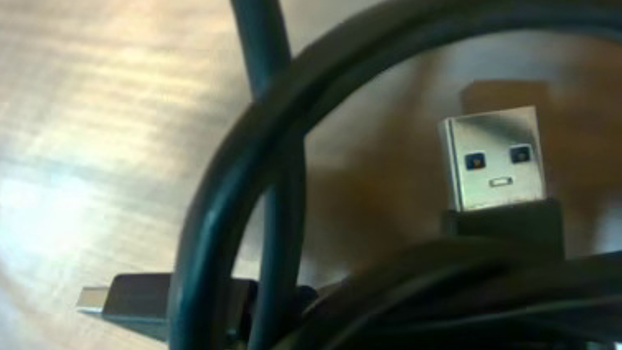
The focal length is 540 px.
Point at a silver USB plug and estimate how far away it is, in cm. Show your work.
Pixel: (495, 169)
Edge pixels: (487, 112), (501, 205)
Span in the image = √((501 - 487)² + (205 - 112)²) = 94 px
Actual span ≈ 1.3 cm
Depth = focal length × actual span / span in the image = 540 × 1.3 / 94 = 7.5 cm
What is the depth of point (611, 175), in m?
0.08
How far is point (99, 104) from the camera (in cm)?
12.1
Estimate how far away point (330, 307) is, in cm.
7.9
